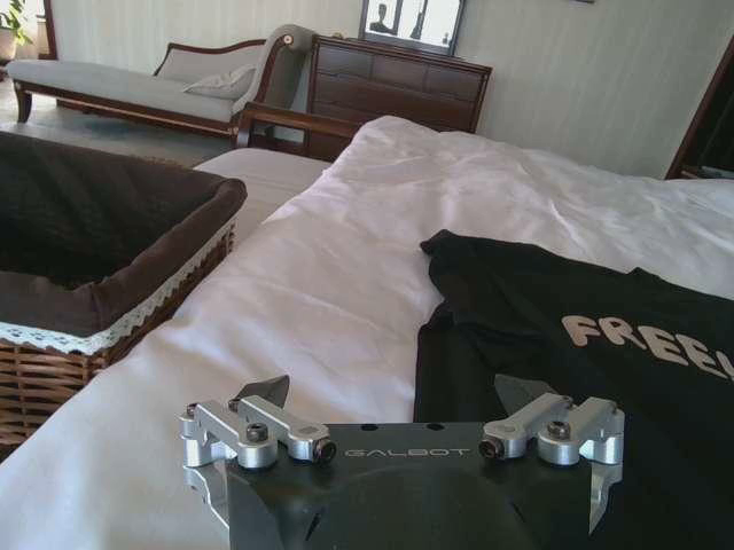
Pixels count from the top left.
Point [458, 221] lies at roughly 2.2 feet from the camera.
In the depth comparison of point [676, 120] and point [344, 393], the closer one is point [344, 393].
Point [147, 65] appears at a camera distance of 10.6 feet.
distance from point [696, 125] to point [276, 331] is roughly 12.0 feet
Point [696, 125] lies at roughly 9.8 feet from the camera.
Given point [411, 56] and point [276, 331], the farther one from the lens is point [411, 56].
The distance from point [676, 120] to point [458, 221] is 10.7 feet.
